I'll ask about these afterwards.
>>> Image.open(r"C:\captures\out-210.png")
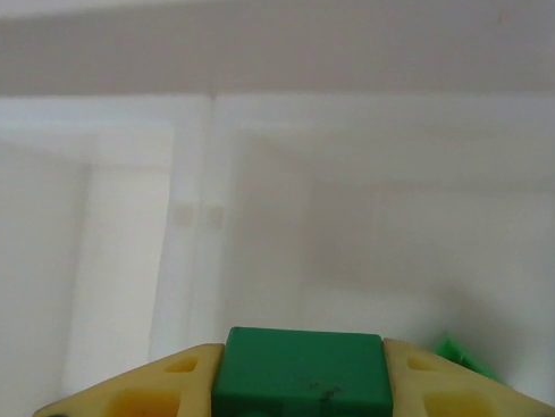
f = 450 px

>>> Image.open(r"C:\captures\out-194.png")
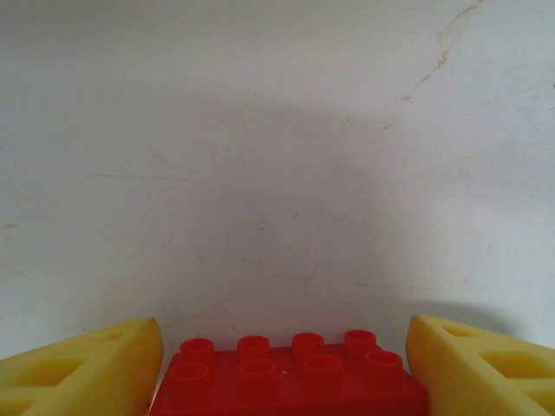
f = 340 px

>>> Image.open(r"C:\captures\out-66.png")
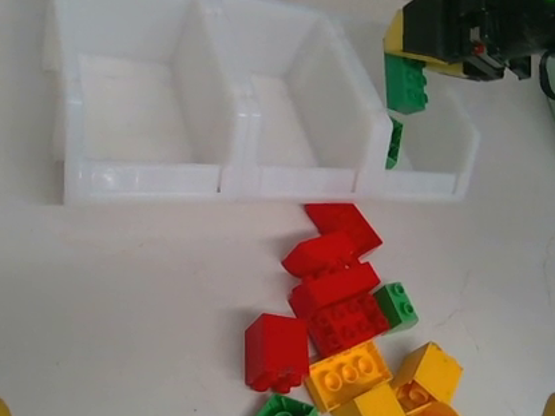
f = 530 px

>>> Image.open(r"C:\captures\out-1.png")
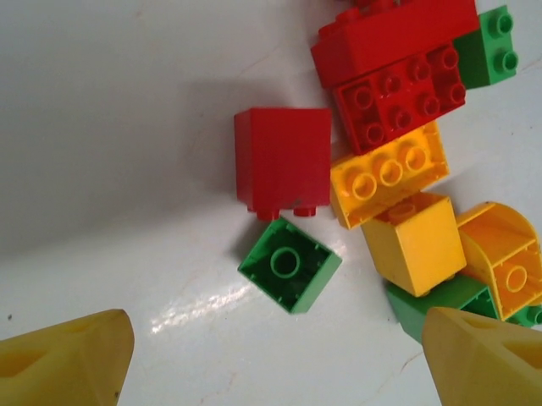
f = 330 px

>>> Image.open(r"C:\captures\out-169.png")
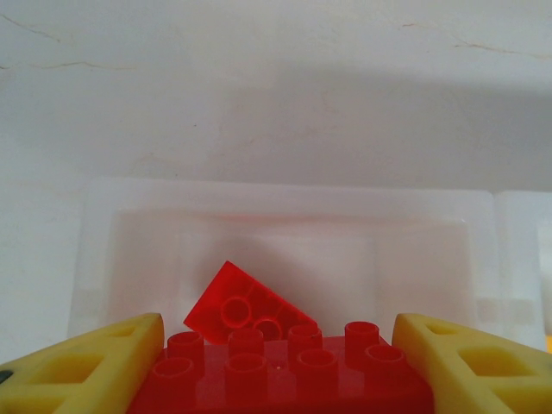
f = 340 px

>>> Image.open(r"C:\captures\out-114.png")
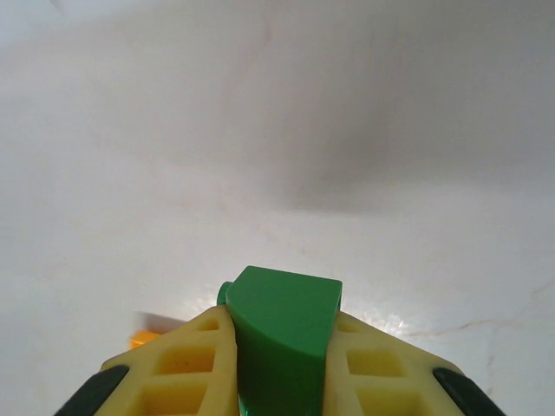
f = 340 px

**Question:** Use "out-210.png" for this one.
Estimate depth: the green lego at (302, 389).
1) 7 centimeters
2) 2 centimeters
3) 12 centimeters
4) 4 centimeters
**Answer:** 1

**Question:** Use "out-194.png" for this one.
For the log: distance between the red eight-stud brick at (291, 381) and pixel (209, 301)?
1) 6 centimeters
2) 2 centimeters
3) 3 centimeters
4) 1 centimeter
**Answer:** 3

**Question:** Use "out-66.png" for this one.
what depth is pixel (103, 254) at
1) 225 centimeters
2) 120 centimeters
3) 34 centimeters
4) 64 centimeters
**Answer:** 3

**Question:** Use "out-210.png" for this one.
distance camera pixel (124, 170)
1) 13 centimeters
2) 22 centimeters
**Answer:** 2

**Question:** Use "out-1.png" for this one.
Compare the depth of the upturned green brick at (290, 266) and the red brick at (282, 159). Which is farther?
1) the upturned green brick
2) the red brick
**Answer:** 1

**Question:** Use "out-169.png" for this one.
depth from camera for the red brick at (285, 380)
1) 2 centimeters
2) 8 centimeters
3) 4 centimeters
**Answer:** 2

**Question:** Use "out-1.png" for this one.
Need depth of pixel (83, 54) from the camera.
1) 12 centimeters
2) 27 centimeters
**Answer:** 1

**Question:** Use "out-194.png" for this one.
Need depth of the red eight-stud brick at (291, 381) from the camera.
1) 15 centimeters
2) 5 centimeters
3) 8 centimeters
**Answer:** 3

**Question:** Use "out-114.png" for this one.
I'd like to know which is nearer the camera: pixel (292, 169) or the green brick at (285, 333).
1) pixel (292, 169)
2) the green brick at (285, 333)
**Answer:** 2

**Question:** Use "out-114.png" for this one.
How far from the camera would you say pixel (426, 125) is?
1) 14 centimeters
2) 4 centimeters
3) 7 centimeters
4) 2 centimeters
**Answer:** 1

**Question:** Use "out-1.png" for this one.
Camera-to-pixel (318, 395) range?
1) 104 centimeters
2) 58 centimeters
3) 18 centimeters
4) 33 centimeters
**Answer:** 3

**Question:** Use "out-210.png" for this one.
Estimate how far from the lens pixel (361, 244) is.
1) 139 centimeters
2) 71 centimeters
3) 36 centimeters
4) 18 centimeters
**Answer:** 4

